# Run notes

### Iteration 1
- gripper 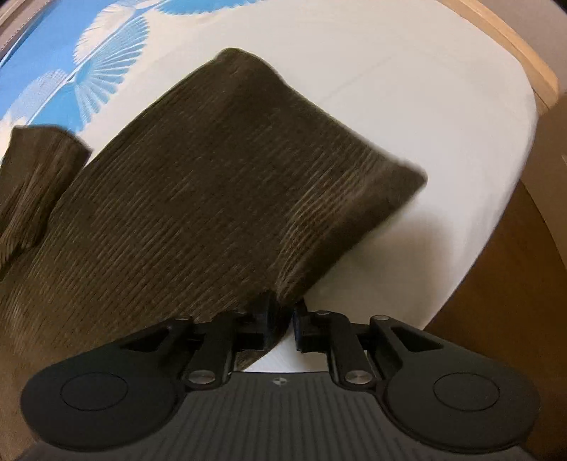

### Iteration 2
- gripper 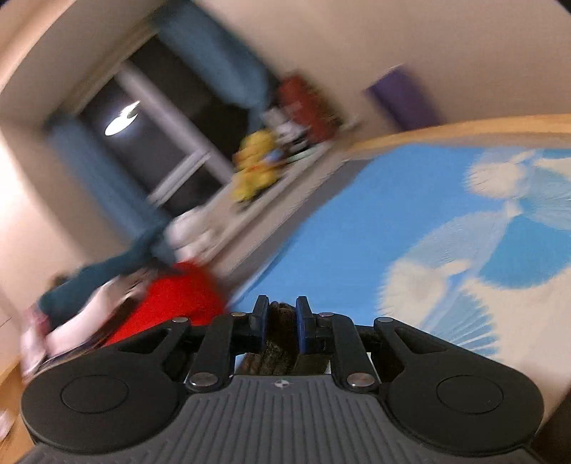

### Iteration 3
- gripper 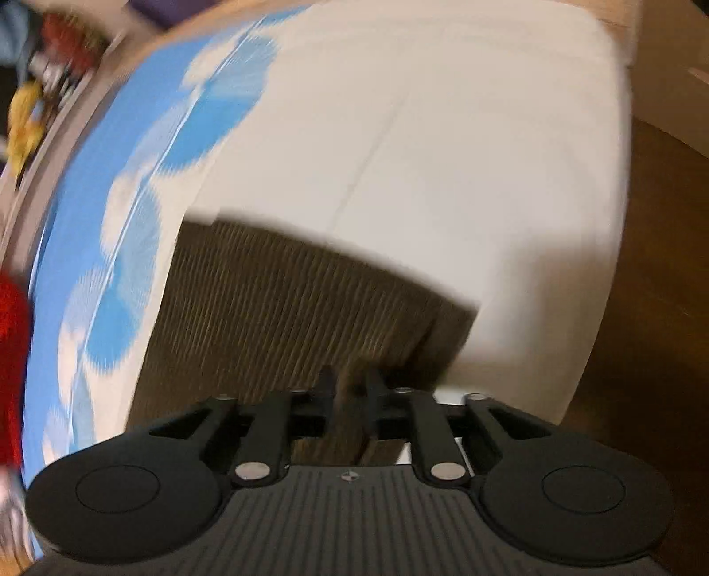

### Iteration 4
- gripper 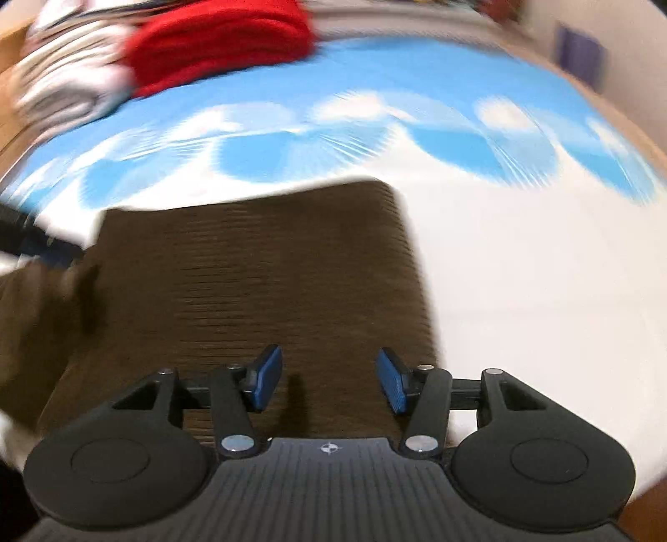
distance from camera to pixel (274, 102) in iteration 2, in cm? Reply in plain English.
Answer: Pixel (274, 102) in iteration 2 lies at roughly 151.5 centimeters from the camera.
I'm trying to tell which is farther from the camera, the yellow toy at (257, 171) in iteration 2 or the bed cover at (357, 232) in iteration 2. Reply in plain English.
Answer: For the yellow toy at (257, 171) in iteration 2 versus the bed cover at (357, 232) in iteration 2, the deeper object is the yellow toy.
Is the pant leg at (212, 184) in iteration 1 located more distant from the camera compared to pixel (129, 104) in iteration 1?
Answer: Nope
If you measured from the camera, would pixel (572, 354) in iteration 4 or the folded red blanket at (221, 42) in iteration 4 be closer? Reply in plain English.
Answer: Comparing pixel (572, 354) in iteration 4 with the folded red blanket at (221, 42) in iteration 4, the nearer to the camera is pixel (572, 354) in iteration 4.
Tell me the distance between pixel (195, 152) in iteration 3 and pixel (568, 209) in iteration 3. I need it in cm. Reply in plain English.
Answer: The segment joining pixel (195, 152) in iteration 3 and pixel (568, 209) in iteration 3 has a length of 42.4 centimeters.
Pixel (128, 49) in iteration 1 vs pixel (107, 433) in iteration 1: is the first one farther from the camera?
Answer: Yep
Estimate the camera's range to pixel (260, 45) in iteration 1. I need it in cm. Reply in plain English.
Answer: The camera sees pixel (260, 45) in iteration 1 at a depth of 21.3 centimeters.
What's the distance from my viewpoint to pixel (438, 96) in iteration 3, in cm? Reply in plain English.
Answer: In camera coordinates, pixel (438, 96) in iteration 3 has a depth of 24.5 centimeters.
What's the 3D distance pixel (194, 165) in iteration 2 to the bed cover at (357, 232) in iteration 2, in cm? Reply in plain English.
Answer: The real-world distance between pixel (194, 165) in iteration 2 and the bed cover at (357, 232) in iteration 2 is approximately 165.8 centimeters.
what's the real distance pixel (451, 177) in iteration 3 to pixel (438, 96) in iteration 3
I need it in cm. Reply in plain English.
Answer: The real-world distance between pixel (451, 177) in iteration 3 and pixel (438, 96) in iteration 3 is approximately 9.1 centimeters.
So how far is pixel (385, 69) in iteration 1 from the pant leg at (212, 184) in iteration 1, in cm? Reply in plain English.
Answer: The straight-line distance between pixel (385, 69) in iteration 1 and the pant leg at (212, 184) in iteration 1 is 19.2 centimeters.
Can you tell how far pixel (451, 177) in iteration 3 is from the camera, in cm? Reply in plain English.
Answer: In camera coordinates, pixel (451, 177) in iteration 3 has a depth of 22.4 centimeters.
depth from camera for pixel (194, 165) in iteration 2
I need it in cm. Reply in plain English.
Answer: The range from the camera to pixel (194, 165) in iteration 2 is 195.2 centimeters.
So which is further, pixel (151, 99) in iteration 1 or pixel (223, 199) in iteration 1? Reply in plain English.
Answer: Checking pixel (151, 99) in iteration 1 against pixel (223, 199) in iteration 1, the farther from the camera turns out to be pixel (151, 99) in iteration 1.
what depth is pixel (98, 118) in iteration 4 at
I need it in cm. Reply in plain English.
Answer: Seen from the camera, pixel (98, 118) in iteration 4 lies at a depth of 73.5 centimeters.
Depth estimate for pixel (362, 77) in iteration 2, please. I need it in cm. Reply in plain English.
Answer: Along the camera's viewing axis, pixel (362, 77) in iteration 2 is 107.7 centimeters out.
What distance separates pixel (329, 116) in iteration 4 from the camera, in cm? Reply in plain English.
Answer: The distance between the lens and pixel (329, 116) in iteration 4 is 50.5 centimeters.
